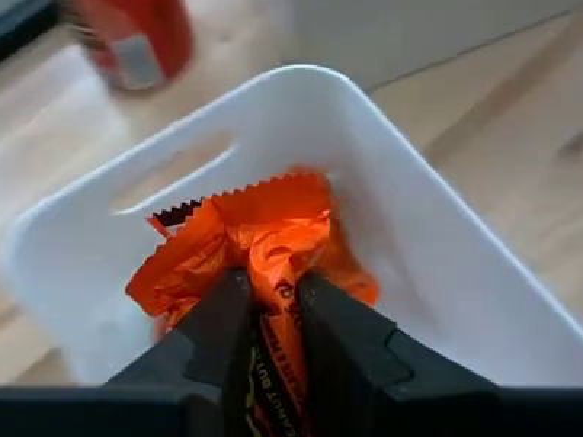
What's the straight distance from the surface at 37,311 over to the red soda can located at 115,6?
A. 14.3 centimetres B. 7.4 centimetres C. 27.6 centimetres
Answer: A
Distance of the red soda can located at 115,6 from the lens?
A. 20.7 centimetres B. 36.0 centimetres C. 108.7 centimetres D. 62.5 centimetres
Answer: A
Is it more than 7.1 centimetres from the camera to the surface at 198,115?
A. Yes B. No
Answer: A
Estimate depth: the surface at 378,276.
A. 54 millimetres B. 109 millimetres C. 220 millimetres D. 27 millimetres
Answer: C
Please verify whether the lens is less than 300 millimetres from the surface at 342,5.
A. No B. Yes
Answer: B
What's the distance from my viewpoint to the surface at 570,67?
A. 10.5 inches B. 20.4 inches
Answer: A
